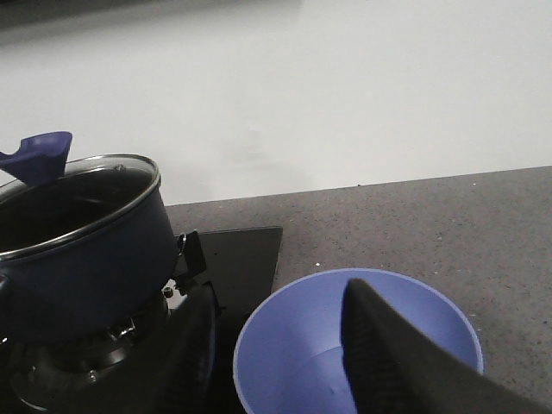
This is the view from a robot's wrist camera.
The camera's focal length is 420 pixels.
How far does the hand need to go straight ahead to be even with the pot near (78, 259)? The approach-axis offset between the TCP and the pot near (78, 259) is 16.7 cm.
How far to go forward till I'm level with the lighter-blue bowl near (293, 345)? The fingertips would come level with the lighter-blue bowl near (293, 345) after a forward move of 17.0 cm.
Compute the lateral displacement of the lighter-blue bowl near (293, 345) from the center of the fingertips. The side offset from the fingertips to the lighter-blue bowl near (293, 345) works out to 1.3 cm to the right.
Is the target, the pot near (78, 259), left or right of where the fingers are? With respect to the fingers, the pot near (78, 259) is located on the left.
